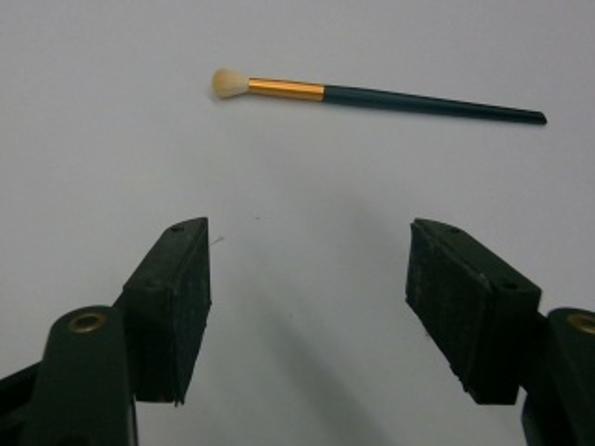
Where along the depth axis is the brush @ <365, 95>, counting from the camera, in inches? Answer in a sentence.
I'd say 7.5 inches.

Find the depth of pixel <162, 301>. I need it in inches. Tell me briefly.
Somewhere near 2.7 inches.

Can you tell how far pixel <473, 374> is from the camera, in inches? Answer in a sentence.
I'd say 3.0 inches.

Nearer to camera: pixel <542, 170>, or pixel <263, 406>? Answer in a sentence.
Pixel <263, 406> is in front.

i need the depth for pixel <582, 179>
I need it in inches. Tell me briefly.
7.4 inches.

